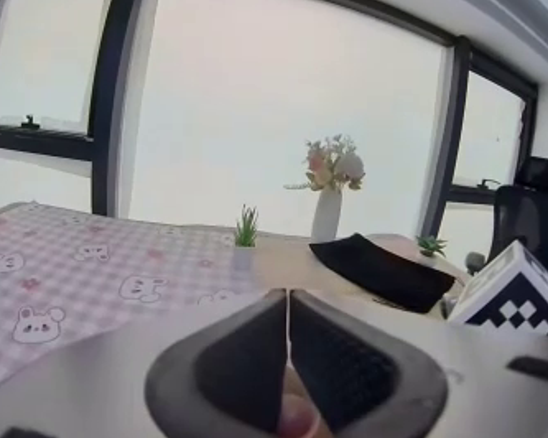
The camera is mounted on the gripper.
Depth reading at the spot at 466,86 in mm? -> 1028 millimetres.
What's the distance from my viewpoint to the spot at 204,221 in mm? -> 1173 millimetres.
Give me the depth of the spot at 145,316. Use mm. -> 388 millimetres.
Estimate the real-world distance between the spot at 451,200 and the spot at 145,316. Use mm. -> 1560 millimetres.
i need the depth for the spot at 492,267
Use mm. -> 154 millimetres.
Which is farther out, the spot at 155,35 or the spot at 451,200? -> The spot at 451,200.
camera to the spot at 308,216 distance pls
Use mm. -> 1236 millimetres.
